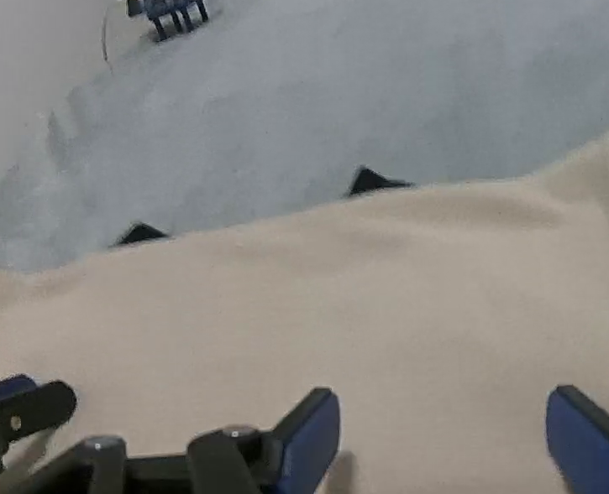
camera to the spot at column 576, row 142 distance pls
(Unit: centimeters) Just the number. 28.0
Based on this photo, what's the distance between the spot at column 394, row 378 and the spot at column 576, row 142? (Unit: centimeters) Just the number. 16.6
State how much farther from the camera the spot at column 98, row 257 is than the spot at column 131, row 366. (Unit: centimeters) Just the number. 7.9
Is the spot at column 23, row 221 less than 100 centimetres out from the lens? Yes
How far does the camera sit from the spot at column 29, row 353? (Unit: centimeters) Just the number. 30.6
From the camera, how far is the spot at column 394, row 378? (Unit: centimeters) Just the number. 19.1
Work out how far the spot at column 570, row 148 is from the camera's viewpoint. (Unit: centimeters) Just the number. 27.8
